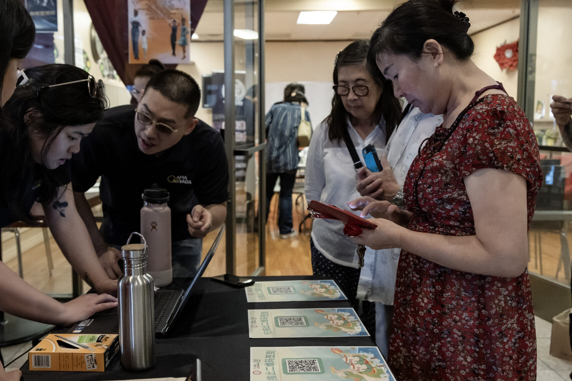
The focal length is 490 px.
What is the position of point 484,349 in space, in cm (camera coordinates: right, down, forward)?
(43, 34, 110)

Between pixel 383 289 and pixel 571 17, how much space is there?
97.9 inches

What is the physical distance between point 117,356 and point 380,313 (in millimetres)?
994

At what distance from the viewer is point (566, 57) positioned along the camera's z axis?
10.4 ft

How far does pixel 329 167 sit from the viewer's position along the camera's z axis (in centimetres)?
194

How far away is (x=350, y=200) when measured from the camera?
6.12 feet

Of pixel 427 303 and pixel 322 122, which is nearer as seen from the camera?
pixel 427 303

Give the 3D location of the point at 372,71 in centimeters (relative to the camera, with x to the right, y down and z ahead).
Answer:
(23, -32, 132)

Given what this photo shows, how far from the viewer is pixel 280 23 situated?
737 centimetres

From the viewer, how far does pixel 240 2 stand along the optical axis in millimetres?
2699

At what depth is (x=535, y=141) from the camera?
1.05 metres

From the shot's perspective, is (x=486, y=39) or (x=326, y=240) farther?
(x=486, y=39)

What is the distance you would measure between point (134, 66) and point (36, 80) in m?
1.74

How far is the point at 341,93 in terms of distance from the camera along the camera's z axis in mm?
1880

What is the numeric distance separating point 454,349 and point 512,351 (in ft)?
0.40

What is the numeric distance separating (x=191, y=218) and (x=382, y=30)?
90 centimetres

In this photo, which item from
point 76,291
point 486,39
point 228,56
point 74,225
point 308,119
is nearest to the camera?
point 74,225

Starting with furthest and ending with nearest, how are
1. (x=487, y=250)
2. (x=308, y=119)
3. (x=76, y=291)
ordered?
(x=308, y=119)
(x=76, y=291)
(x=487, y=250)

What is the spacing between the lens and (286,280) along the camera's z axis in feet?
5.08

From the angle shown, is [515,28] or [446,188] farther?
[515,28]

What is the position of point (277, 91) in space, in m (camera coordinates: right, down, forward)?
(-0.15, -1.80, 8.73)

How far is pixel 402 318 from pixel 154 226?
0.70 meters

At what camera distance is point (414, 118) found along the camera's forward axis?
1636 mm
